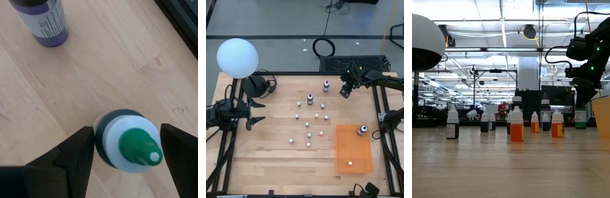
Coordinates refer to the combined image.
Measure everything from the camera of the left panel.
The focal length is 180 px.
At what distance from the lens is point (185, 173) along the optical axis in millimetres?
75

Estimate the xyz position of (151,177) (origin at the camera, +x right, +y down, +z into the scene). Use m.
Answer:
(0.050, 0.074, 0.163)

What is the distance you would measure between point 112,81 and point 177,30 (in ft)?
0.303

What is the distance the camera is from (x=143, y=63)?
181 mm

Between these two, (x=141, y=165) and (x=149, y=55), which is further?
(x=149, y=55)

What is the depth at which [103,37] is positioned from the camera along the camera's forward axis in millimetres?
183

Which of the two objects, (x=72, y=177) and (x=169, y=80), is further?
(x=169, y=80)

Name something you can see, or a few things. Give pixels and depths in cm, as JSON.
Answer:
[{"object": "purple bottle", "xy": [41, 20], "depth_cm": 12.8}, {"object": "green-topped bottle", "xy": [127, 139], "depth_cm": 7.8}]

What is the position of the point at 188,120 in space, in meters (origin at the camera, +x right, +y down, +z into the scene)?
(0.091, 0.022, 0.173)

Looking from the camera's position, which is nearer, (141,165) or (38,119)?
(141,165)

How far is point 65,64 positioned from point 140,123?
0.116m

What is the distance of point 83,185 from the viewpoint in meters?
0.079

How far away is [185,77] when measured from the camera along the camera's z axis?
181mm

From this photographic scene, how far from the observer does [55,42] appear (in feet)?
0.555

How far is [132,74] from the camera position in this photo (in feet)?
0.585

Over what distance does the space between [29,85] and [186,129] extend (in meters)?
0.159

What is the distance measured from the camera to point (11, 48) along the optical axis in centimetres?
17.7
